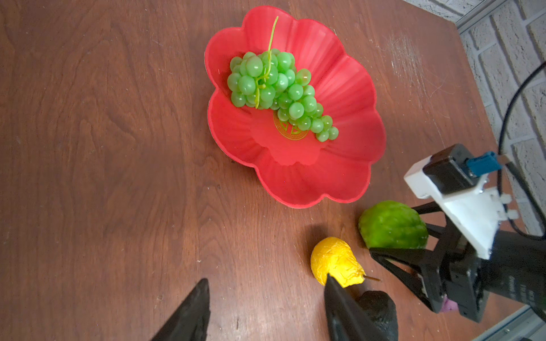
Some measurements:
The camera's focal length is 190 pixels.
Question: Which direction in the image, down or up, should the small yellow fruit seen at (x=332, y=257) be moved toward the red scalloped fruit bowl seen at (x=306, y=169)?
Answer: up

Question: At a 3.8 cm opening, is the small yellow fruit seen at (x=332, y=257) narrow enough for the gripper fingers? Reply YES or NO.
Answer: NO

